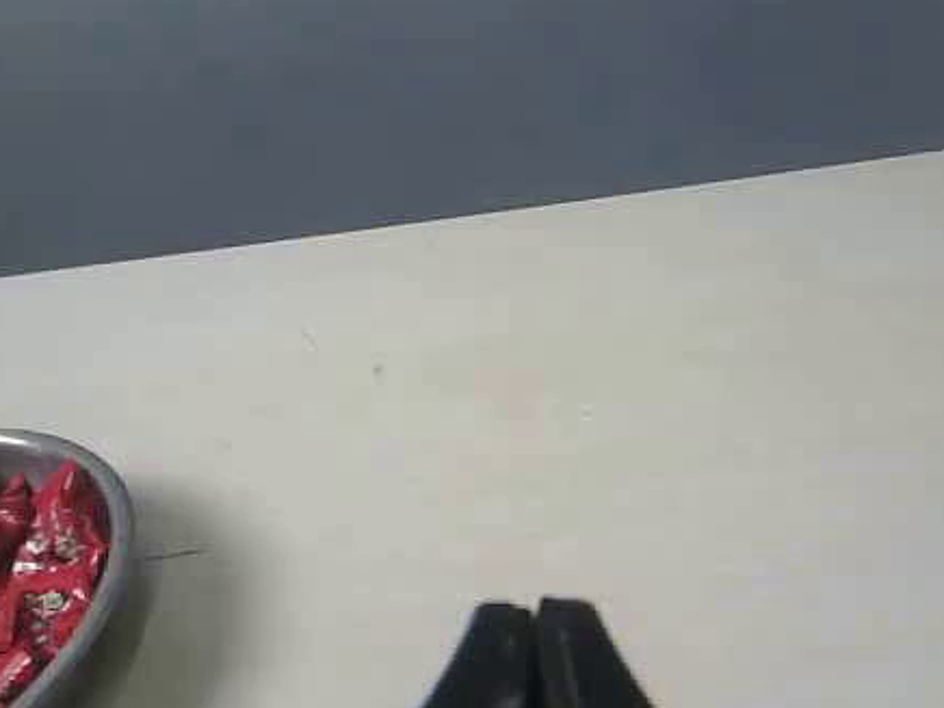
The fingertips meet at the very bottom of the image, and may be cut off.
if the hand moves 90 millimetres straight ahead, does it still fall short of the bowl at pixel 94,618
Return a boolean.
Answer:
true
Does reaching the bowl at pixel 94,618 mean moving the hand left or right?
Answer:
left
